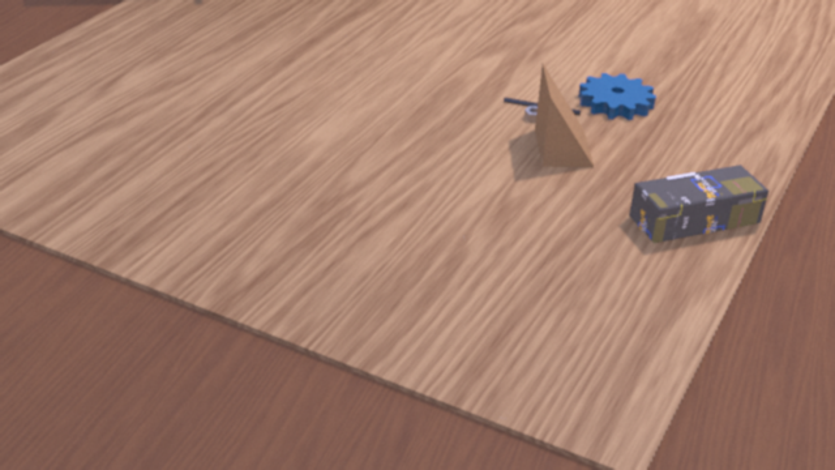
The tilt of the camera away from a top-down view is 55°.
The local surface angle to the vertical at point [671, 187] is 90°.
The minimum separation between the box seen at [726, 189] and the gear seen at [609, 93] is 3.5 inches.
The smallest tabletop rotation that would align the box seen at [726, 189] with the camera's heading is 68°.
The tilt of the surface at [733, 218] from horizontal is 90°.
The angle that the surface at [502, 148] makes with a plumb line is 90°.
